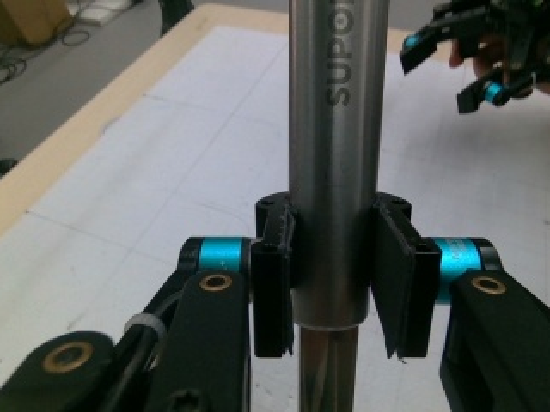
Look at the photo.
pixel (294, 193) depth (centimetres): 9.4
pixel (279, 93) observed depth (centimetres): 47.6
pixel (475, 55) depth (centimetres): 35.1
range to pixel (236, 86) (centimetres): 49.1
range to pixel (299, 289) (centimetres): 9.7
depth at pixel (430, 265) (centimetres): 7.1
